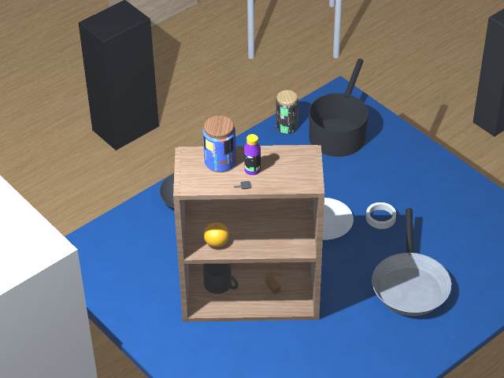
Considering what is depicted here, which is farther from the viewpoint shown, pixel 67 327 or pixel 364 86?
pixel 364 86

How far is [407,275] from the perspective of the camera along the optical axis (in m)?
3.928

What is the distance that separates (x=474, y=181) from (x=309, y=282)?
28.39 inches

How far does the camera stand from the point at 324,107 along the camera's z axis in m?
4.399

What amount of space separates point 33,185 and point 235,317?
162.7cm

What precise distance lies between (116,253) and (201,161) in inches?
24.65

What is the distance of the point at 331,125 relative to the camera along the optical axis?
4420 mm

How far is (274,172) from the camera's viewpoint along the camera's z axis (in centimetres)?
349.4

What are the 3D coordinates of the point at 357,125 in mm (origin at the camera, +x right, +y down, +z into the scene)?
(367, -220, 4419)

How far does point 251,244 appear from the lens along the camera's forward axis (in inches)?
143.99

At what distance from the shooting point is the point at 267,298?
12.640 feet

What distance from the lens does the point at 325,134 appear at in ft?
13.958

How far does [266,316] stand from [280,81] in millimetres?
1979

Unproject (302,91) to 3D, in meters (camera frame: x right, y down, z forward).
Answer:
(0.221, -0.422, 5.537)

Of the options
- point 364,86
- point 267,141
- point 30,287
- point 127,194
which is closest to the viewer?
point 30,287

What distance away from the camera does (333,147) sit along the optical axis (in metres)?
4.286

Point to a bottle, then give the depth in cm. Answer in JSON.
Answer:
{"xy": [252, 155], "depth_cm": 343.6}

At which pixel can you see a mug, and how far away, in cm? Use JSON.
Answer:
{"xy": [218, 278], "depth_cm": 381.7}

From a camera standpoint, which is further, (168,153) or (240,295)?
(168,153)
